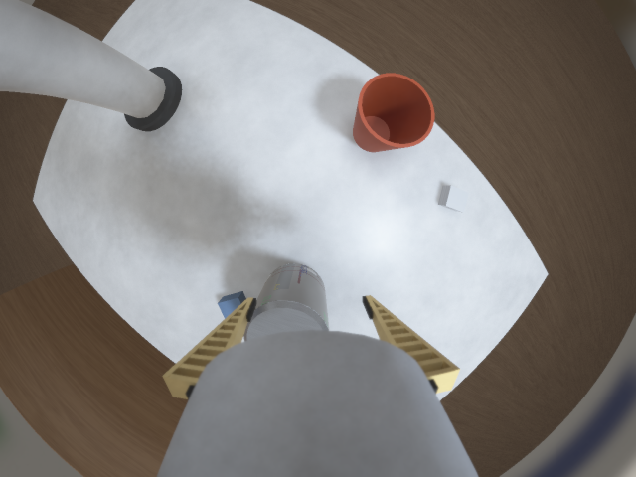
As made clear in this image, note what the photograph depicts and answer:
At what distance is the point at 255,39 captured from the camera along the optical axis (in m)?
0.237

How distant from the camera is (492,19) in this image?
0.750 m

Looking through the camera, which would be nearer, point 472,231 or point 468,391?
point 472,231

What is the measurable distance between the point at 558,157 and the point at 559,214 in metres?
0.338

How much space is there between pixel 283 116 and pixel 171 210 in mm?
181

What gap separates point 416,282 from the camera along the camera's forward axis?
0.985ft

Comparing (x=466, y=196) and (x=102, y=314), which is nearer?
(x=466, y=196)

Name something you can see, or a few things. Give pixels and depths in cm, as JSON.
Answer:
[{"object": "can", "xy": [289, 303], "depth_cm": 18.8}, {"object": "block", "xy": [231, 302], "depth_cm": 27.9}, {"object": "cup", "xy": [392, 113], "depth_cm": 23.2}]

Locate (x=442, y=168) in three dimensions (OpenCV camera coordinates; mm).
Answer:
(155, -87, 273)

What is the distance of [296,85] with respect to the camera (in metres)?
0.252

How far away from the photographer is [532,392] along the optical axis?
1.262 metres

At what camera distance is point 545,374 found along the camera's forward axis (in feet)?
4.031

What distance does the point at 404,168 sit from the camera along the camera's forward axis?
273 mm

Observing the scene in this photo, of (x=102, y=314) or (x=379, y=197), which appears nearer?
(x=379, y=197)

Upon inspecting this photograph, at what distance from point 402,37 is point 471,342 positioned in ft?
3.875

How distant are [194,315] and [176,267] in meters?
0.072

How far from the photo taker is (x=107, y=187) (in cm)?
26.8

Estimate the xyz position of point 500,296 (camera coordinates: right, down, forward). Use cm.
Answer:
(28.7, 9.1, 30.9)
